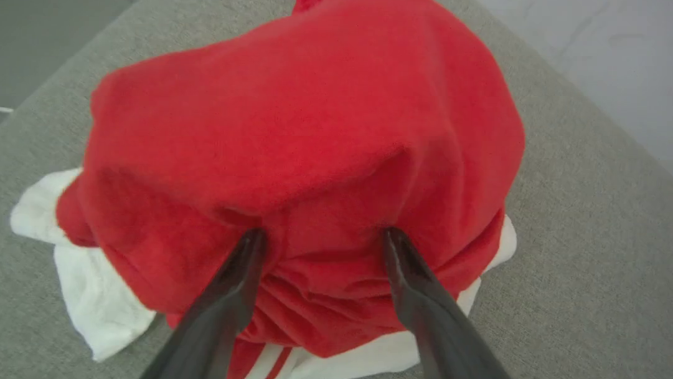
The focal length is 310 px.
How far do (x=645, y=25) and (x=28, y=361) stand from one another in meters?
0.536

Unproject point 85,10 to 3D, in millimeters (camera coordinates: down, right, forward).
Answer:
(-389, -545, 643)

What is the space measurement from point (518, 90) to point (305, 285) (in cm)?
26.0

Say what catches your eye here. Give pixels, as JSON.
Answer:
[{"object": "garment", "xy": [307, 139]}]

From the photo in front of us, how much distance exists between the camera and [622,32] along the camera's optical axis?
29.7cm

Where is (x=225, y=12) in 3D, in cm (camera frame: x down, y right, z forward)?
(-14.3, -9.0, 24.7)

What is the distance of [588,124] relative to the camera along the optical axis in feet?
0.861

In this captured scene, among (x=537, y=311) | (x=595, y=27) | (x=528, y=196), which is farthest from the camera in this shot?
(x=595, y=27)

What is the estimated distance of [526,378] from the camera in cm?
18.0

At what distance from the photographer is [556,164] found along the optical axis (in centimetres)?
25.2

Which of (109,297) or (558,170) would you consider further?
(558,170)

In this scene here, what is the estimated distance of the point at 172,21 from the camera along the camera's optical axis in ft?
0.773

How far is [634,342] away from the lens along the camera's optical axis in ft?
0.685

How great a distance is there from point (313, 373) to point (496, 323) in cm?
11.8

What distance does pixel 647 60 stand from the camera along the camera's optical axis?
29.8cm

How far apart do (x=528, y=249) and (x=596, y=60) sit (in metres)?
0.267

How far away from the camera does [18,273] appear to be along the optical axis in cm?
16.0

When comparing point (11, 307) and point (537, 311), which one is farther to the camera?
point (537, 311)
